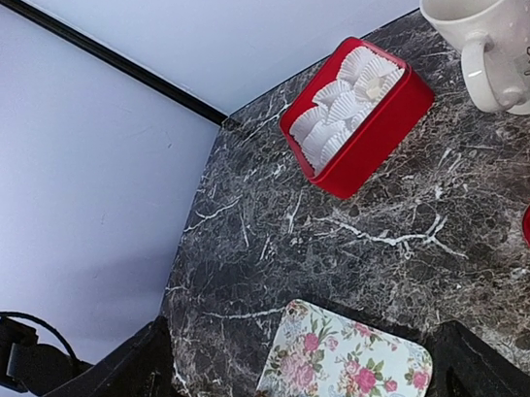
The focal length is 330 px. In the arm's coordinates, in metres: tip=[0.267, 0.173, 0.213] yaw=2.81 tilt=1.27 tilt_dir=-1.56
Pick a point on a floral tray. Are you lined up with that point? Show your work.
Floral tray: at (328, 359)
Going straight down, the gripper lands at: (494, 355)
Gap right in the image ≈ -0.178 m
Gap up in the image ≈ 0.028 m
Image right, in the arm's axes = (cos(yaw), sin(yaw)) = (cos(2.81), sin(2.81)) = (-0.946, 0.326)
Image up, in the arm's axes = (-sin(yaw), cos(yaw)) = (-0.326, -0.946)
Move = gap right · image right + gap up · image up = -0.178 · (-0.946, 0.326) + 0.028 · (-0.326, -0.946) = (0.159, -0.085) m
New position = tip + move = (0.267, 0.173) + (0.159, -0.085) = (0.426, 0.088) m
Length of the move = √(0.159² + (-0.085)²) = 0.180 m
Lined up (within 0.02 m)? 0.180 ≥ 0.02, so no
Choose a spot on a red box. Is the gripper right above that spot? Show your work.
Red box: at (409, 101)
Going straight down, the gripper lands at: (494, 355)
Gap right in the image ≈ -0.007 m
Gap up in the image ≈ 0.273 m
Image right, in the arm's axes = (cos(yaw), sin(yaw)) = (cos(2.81), sin(2.81)) = (-0.946, 0.326)
Image up, in the arm's axes = (-sin(yaw), cos(yaw)) = (-0.326, -0.946)
Move = gap right · image right + gap up · image up = -0.007 · (-0.946, 0.326) + 0.273 · (-0.326, -0.946) = (-0.082, -0.261) m
New position = tip + move = (0.267, 0.173) + (-0.082, -0.261) = (0.185, -0.088) m
Length of the move = √((-0.082)² + (-0.261)²) = 0.274 m
Lined up (within 0.02 m)? 0.274 ≥ 0.02, so no
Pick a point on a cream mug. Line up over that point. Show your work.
Cream mug: at (478, 0)
Going straight down, the gripper lands at: (494, 355)
Gap right in the image ≈ 0.118 m, after correcting for the viewing angle (in raw pixels, the point is left of the landing spot)
Gap up in the image ≈ 0.256 m
Image right, in the arm's axes = (cos(yaw), sin(yaw)) = (cos(2.81), sin(2.81)) = (-0.946, 0.326)
Image up, in the arm's axes = (-sin(yaw), cos(yaw)) = (-0.326, -0.946)
Move = gap right · image right + gap up · image up = 0.118 · (-0.946, 0.326) + 0.256 · (-0.326, -0.946) = (-0.195, -0.204) m
New position = tip + move = (0.267, 0.173) + (-0.195, -0.204) = (0.072, -0.031) m
Length of the move = √((-0.195)² + (-0.204)²) = 0.282 m
Lined up already (within 0.02 m)? 0.282 ≥ 0.02, so no
